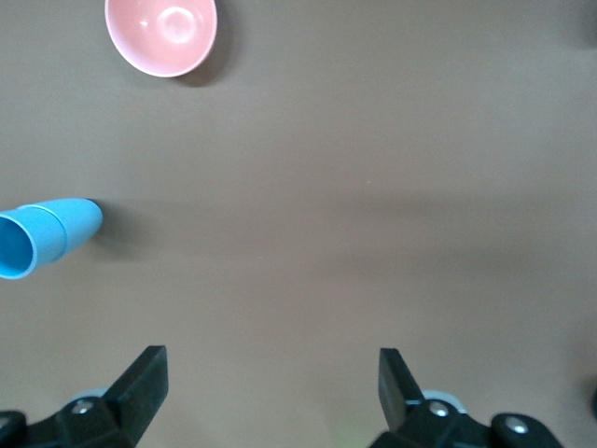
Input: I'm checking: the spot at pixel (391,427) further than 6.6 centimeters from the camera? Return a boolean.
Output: True
